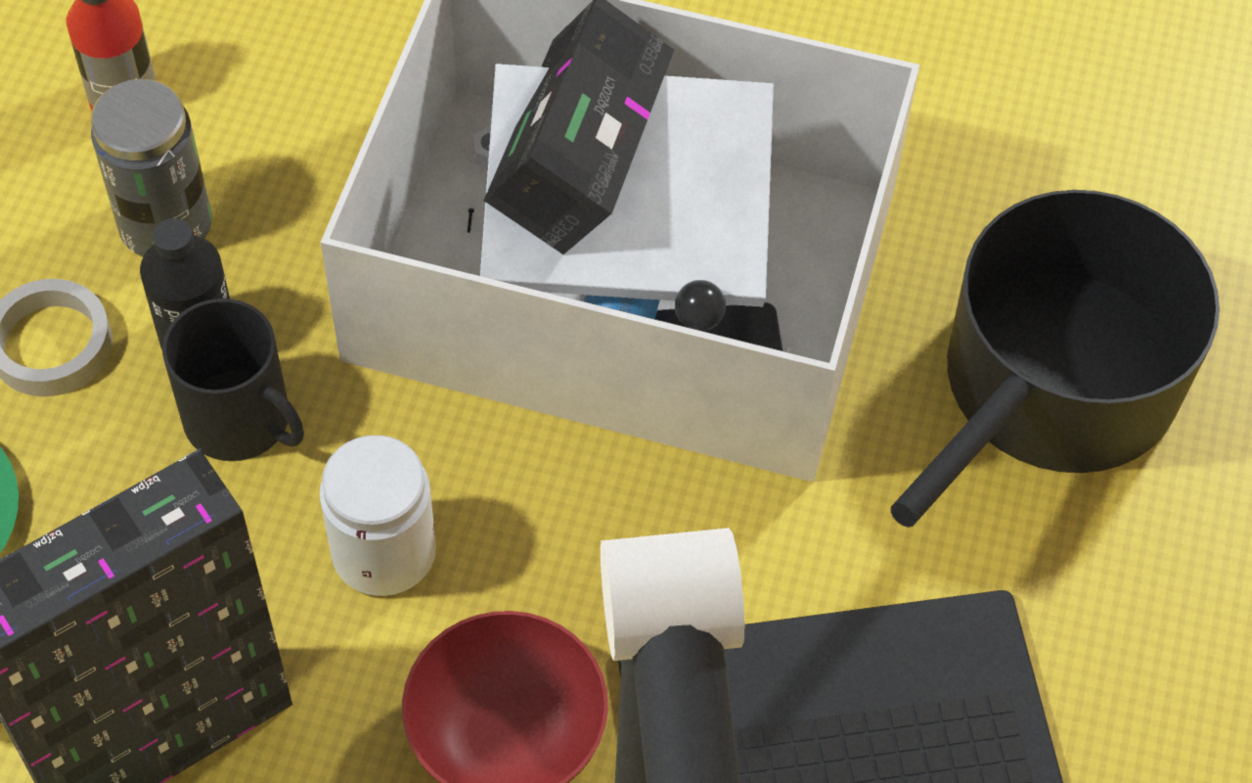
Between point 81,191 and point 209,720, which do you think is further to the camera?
point 81,191

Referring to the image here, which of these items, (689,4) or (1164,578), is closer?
(1164,578)

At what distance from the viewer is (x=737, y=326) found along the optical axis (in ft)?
6.218

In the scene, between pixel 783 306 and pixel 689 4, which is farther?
pixel 689 4

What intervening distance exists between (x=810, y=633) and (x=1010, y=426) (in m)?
0.236

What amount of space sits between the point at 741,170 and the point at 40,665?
68.7 centimetres

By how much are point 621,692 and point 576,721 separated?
627 mm

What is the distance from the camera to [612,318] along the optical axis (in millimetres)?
1713

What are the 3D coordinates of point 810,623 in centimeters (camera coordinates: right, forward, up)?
(14.1, 175.6, -17.8)

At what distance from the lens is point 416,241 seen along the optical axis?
194.3cm

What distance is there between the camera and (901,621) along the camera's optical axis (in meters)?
1.759

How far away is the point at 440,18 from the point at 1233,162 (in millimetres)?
702

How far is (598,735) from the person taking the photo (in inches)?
65.38

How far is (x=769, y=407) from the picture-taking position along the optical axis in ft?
5.765

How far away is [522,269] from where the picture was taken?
178.8 centimetres

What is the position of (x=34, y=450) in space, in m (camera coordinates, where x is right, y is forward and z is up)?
(-0.472, 1.834, -0.047)

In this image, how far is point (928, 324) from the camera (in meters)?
1.913
